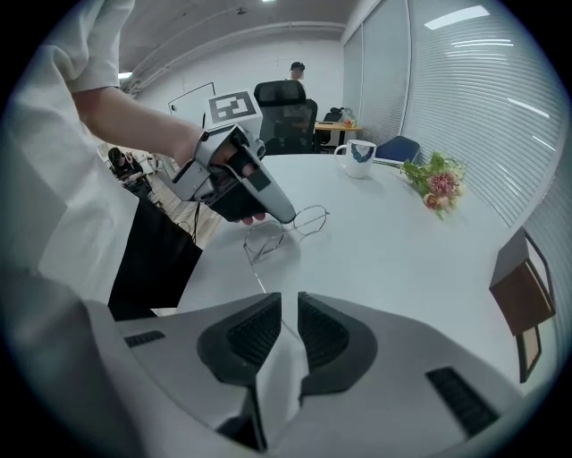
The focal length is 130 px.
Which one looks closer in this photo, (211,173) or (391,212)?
(211,173)

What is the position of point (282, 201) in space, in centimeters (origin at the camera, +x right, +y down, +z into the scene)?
(-0.8, -3.3, 17.2)

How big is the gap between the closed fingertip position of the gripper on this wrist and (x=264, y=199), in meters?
0.107

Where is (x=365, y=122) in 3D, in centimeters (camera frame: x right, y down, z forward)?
(107.7, -147.6, 148.1)

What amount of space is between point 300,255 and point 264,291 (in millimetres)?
68

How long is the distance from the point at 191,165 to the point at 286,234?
0.165m

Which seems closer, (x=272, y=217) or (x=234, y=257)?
(x=234, y=257)

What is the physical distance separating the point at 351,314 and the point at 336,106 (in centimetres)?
364.5

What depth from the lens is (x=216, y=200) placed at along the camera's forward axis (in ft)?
0.588

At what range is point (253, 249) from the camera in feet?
0.658

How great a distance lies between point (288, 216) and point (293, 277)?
0.266ft

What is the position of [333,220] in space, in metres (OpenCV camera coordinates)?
(0.080, -0.012, 0.232)

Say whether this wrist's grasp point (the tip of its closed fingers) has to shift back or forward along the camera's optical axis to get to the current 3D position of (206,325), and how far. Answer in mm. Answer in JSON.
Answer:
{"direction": "back", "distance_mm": 58}

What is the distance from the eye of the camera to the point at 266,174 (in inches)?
6.08

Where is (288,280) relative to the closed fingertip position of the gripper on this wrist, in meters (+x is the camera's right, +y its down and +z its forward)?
(0.006, 0.014, 0.056)

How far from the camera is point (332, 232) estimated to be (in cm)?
21.4

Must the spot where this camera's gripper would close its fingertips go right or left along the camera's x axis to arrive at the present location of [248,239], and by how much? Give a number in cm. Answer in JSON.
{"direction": "left", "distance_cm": 5.8}

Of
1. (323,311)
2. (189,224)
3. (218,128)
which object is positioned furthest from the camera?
(189,224)

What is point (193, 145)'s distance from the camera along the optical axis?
13.5cm

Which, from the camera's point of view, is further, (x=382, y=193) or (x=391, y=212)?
(x=382, y=193)

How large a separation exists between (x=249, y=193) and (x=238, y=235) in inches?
3.24

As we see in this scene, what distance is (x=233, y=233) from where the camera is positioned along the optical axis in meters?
0.224

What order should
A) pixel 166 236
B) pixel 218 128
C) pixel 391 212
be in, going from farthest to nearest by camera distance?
1. pixel 391 212
2. pixel 166 236
3. pixel 218 128

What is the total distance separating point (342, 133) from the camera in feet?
5.629

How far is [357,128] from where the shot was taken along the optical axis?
1.400 metres

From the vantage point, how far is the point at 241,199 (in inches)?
7.15

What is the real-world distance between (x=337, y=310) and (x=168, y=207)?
2625 mm
